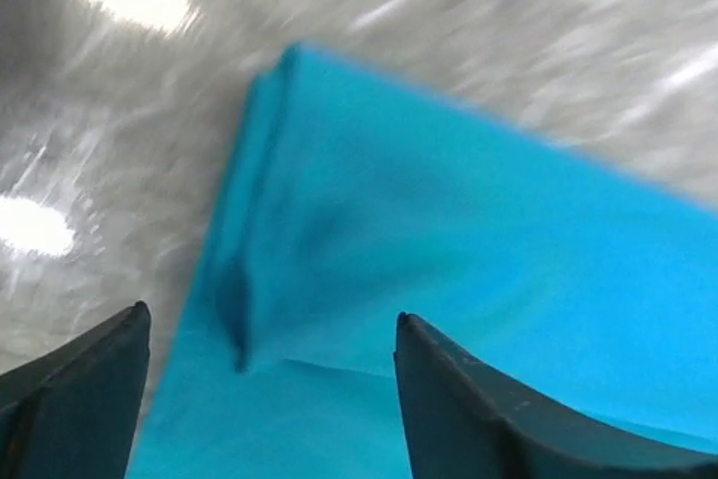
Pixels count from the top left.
the teal cloth at (379, 200) offset from the jaw tips along pointing direction ... 7.9 cm
side offset from the jaws to the teal cloth at (379, 200) ... 3.7 cm to the right
